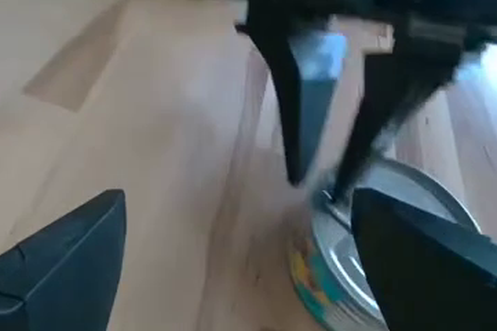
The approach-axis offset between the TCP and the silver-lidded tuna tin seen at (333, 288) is 5.7 centimeters.
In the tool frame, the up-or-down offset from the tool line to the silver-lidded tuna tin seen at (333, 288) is 7.2 centimeters down.
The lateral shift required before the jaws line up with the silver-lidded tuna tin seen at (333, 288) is 4.4 centimeters to the right.
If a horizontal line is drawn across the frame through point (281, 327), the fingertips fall above it.
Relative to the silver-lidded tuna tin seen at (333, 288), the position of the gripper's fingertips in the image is higher.
